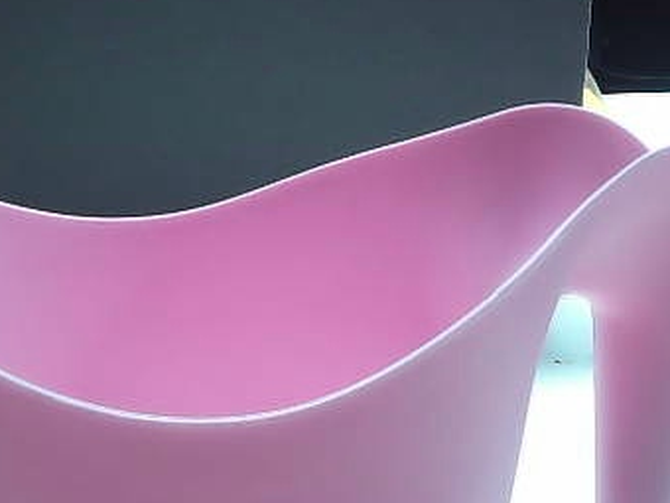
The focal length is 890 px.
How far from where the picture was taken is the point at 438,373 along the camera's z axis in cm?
17.2

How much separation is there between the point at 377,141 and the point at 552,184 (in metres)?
0.37

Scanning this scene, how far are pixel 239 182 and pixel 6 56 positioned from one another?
181 mm

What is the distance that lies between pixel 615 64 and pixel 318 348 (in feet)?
11.46

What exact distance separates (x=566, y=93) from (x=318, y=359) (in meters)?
0.38

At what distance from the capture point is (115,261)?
0.26 metres

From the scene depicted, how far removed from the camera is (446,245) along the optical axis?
10.43 inches

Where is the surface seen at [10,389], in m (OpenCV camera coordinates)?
(-0.055, 0.024, 0.149)

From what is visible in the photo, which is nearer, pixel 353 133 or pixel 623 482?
pixel 623 482

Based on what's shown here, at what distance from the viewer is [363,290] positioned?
10.80 inches

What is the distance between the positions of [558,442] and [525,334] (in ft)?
1.03

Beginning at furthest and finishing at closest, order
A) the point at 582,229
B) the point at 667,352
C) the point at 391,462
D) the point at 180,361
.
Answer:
the point at 180,361 > the point at 667,352 > the point at 582,229 > the point at 391,462

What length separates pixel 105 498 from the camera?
0.512 ft

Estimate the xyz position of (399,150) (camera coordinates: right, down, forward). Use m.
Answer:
(0.018, -0.029, 0.263)

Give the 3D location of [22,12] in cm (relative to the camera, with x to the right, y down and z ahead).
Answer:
(-20.8, -15.9, 58.1)

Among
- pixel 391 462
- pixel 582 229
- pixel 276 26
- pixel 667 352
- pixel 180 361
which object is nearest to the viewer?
pixel 391 462

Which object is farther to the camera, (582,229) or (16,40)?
(16,40)

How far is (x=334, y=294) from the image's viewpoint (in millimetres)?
276

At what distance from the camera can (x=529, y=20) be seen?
0.58 m

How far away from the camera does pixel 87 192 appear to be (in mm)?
630

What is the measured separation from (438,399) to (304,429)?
29 millimetres

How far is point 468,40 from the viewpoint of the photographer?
23.13 inches
